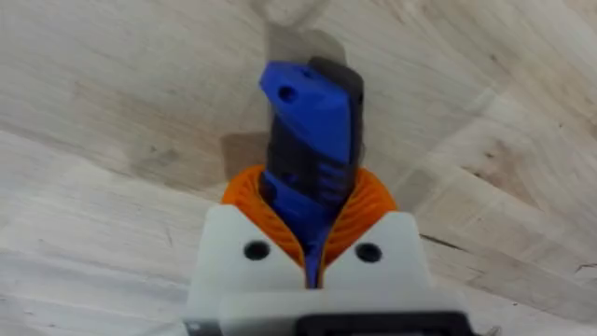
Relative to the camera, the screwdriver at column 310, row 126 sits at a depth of 162 millimeters.
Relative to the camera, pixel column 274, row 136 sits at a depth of 168 millimeters.
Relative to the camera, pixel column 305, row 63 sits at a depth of 160 millimeters.
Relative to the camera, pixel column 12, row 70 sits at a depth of 148 millimeters.
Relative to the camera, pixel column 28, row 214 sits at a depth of 196 millimeters.
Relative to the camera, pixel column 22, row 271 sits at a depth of 223 millimeters.
